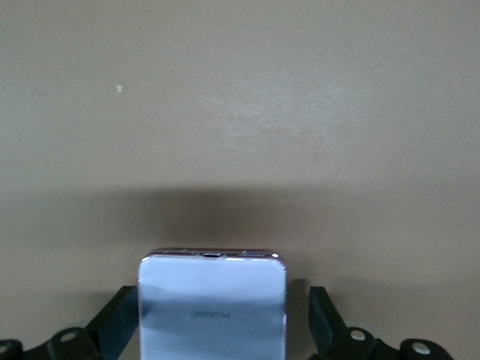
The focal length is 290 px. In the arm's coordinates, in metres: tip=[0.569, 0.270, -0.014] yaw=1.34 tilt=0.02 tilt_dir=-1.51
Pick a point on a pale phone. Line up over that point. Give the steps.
Pale phone: at (212, 304)
Going straight down, the gripper lands at: (224, 293)
Error right in the picture ~ -0.004 m
Error up in the picture ~ 0.004 m
Picture right, in the arm's axes = (cos(yaw), sin(yaw)) = (cos(1.34), sin(1.34)) = (0.229, 0.973)
Picture up, in the arm's axes = (-sin(yaw), cos(yaw)) = (-0.973, 0.229)
Move = error right * picture right + error up * picture up = -0.004 * (0.229, 0.973) + 0.004 * (-0.973, 0.229) = (-0.005, -0.003) m
Goal = tip + move = (0.569, 0.270) + (-0.005, -0.003) = (0.564, 0.267) m
Distance to move = sqrt((-0.005)**2 + (-0.003)**2) = 0.006 m
Lined up before moving (within 0.02 m)? 0.006 < 0.02, so yes
